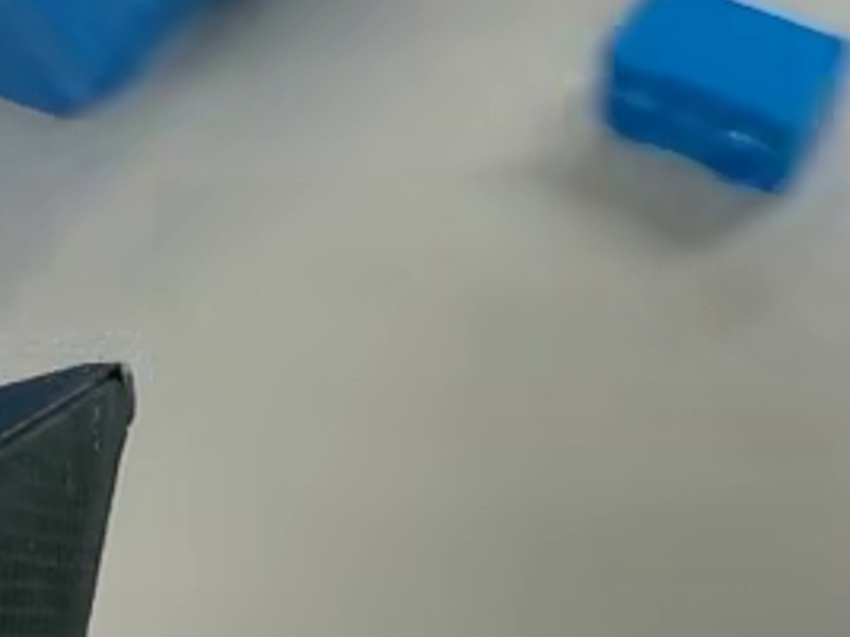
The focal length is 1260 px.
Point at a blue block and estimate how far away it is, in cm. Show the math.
Location: (727, 84)
Edge pixels: (616, 41), (823, 124)
Apparent span = √((823 − 616)² + (124 − 41)²) = 223 px
Real span ≈ 3.1 cm
Distance = focal length × real span ÷ apparent span = 1260 × 3.1 ÷ 223 = 17.5 cm
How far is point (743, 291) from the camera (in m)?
0.164
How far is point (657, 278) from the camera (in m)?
0.167
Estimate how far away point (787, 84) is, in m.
0.172
